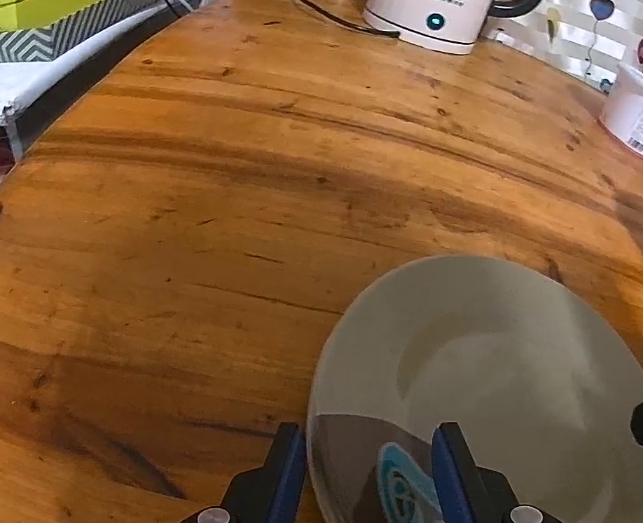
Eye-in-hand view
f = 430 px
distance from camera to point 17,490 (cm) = 11
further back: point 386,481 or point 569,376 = point 569,376
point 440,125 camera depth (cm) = 32
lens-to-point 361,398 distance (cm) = 13
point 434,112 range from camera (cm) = 33
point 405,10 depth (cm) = 43
